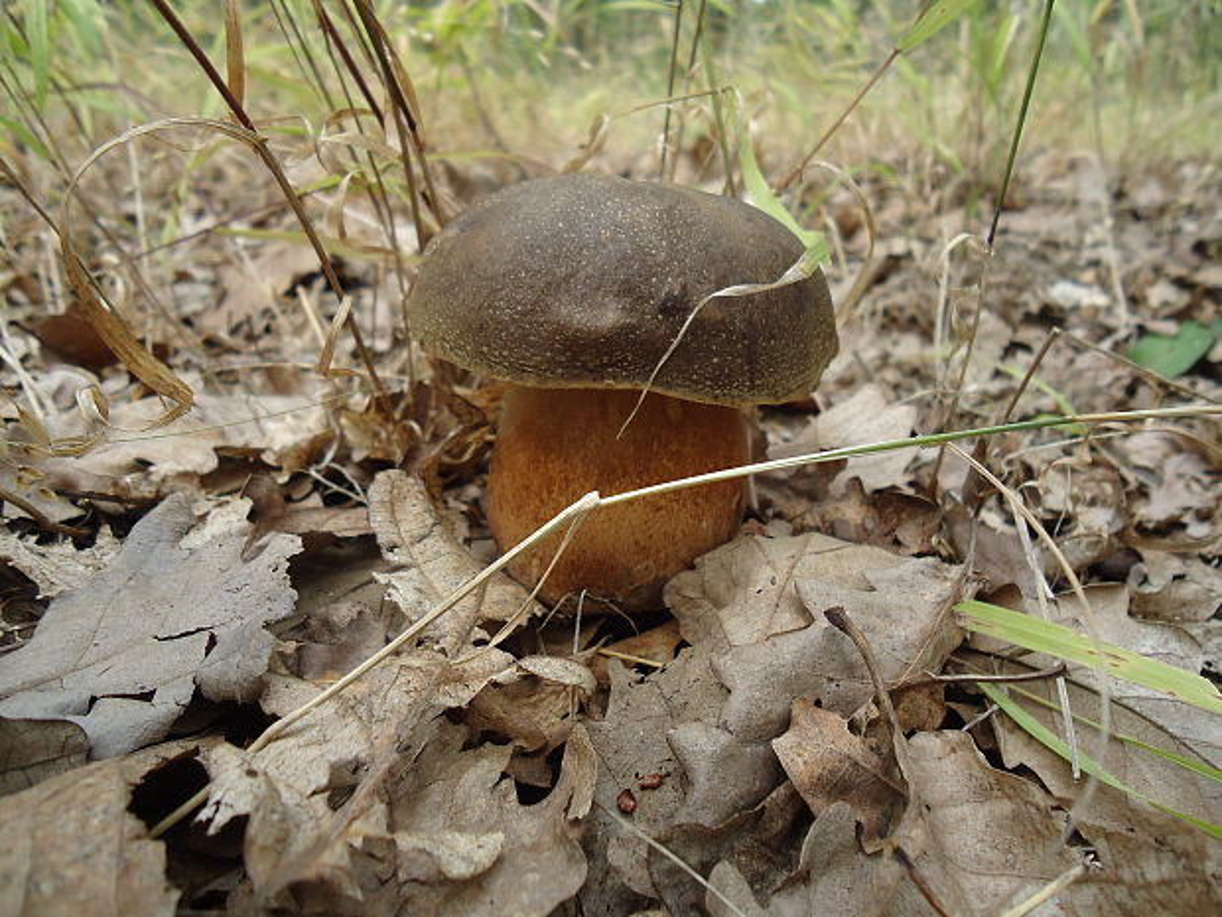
Q: How far does the camera sit from the green grass blade at (777, 208)? Use a full sentence.
A: The green grass blade at (777, 208) is at a depth of 225 millimetres.
Q: Where along the depth axis is the fallen leaf at (818, 645), counting from the camera? Use a full sentence.
A: The distance from the camera to the fallen leaf at (818, 645) is 172 millimetres.
Q: Looking at this photo, would you say the mushroom stem at (608, 466) is nearer to the camera than the small stick at (870, 665)? Answer yes or no.
A: No
